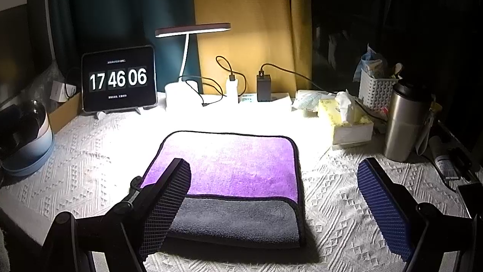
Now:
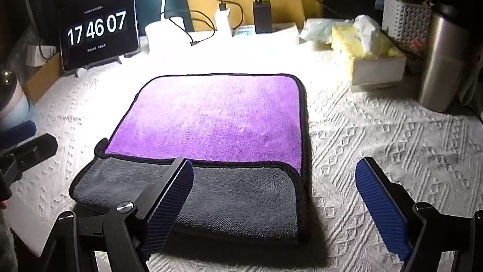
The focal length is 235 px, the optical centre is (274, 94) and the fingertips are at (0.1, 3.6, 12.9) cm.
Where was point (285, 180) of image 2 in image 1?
[288, 208]
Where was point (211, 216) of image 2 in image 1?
[240, 230]
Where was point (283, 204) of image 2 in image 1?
[287, 222]
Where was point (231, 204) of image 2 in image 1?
[252, 223]
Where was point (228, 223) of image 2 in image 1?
[252, 234]
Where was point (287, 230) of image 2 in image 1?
[292, 236]
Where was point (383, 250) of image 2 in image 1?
[357, 252]
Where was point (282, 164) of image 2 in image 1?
[285, 198]
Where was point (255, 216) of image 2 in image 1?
[270, 229]
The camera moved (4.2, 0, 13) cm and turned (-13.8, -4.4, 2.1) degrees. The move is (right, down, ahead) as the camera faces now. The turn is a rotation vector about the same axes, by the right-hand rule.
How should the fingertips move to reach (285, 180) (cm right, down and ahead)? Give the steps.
Match in image 1: (288, 208)
Lens distortion: too large to triangulate
Depth ≈ 24.4 cm
Right of the camera ≈ 1.2 cm
Down from the camera ≈ 9.5 cm
Offset = (right, down, depth) − fingertips = (1.2, 9.5, 24.4) − (0.1, 3.6, 12.9) = (1.1, 5.9, 11.5) cm
If I closed now, would that point be between the fingertips? no
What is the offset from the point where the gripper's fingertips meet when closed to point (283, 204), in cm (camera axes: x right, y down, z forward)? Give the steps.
Match in image 1: (287, 222)
Lens distortion: too large to triangulate
Depth ≈ 21.8 cm
Right of the camera ≈ 0.9 cm
Down from the camera ≈ 11.1 cm
Offset = (right, down, depth) − fingertips = (0.9, 11.1, 21.8) − (0.1, 3.6, 12.9) = (0.8, 7.5, 8.9) cm
If I closed now, would that point be between the fingertips? no
